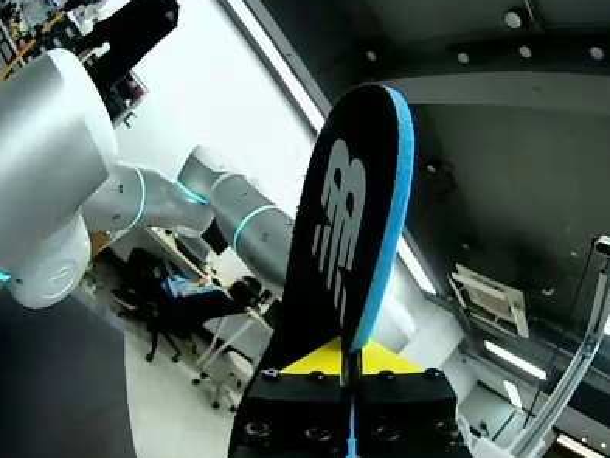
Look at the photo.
(1) Depth of point (562, 118) from the viewer? Don't use digits.
Solution: One hundred seventy-two centimetres.
(2) How far are point (388, 28) and point (542, 334) from each other? Don't use digits.
Solution: Three hundred ninety centimetres.
(3) distance from point (218, 47) to point (540, 166)? Don't use digits.
Solution: Three hundred fifteen centimetres.
(4) distance point (272, 166) and point (188, 47)
Don't use digits.
Solution: One hundred fifty centimetres.
(5) What's the distance to point (188, 47) from the camera position? Don't use digits.
Solution: Two hundred sixty-one centimetres.
(6) How far from the camera would you say point (218, 47) is? Don't use digits.
Solution: Two hundred seventy-four centimetres.
(7) What's the distance to point (542, 334) from the camera position? Don't use digits.
Solution: Three hundred twelve centimetres.
